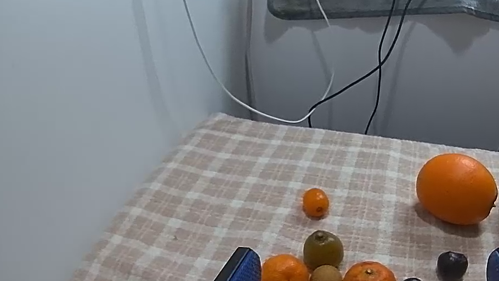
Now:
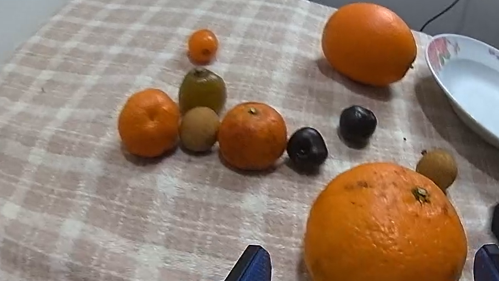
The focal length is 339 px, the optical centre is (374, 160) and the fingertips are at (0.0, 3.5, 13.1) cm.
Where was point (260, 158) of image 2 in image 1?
out of view
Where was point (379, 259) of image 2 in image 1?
out of view
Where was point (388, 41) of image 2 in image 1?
[472, 189]
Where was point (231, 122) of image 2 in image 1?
out of view
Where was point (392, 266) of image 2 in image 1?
out of view
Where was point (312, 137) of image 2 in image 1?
out of view
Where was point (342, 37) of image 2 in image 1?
[434, 189]
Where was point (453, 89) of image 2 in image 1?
out of view
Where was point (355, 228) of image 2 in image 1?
out of view
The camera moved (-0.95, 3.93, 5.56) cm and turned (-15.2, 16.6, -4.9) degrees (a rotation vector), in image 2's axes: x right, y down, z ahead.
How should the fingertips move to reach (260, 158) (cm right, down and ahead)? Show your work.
In image 1: out of view, so can't triangulate
Estimated depth ≈ 17.3 cm
Right of the camera ≈ -6.1 cm
Down from the camera ≈ -0.1 cm
Offset = (right, down, depth) − fingertips = (-6.1, -0.1, 17.3) − (0.0, 3.5, 13.1) = (-6.1, -3.6, 4.2) cm
Would the fingertips close on that exact spot? no
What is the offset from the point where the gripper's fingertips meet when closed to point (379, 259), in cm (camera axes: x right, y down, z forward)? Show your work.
In image 1: out of view, so can't triangulate
Estimated depth ≈ 11.5 cm
Right of the camera = (x − centre x) × depth / focal length = (379 − 374) × 11.5 / 339 = 0.2 cm
Down from the camera = (y − centre y) × depth / focal length = (259 − 160) × 11.5 / 339 = 3.4 cm
Offset = (right, down, depth) − fingertips = (0.2, 3.4, 11.5) − (0.0, 3.5, 13.1) = (0.2, -0.1, -1.6) cm
Would the fingertips close on that exact spot? yes
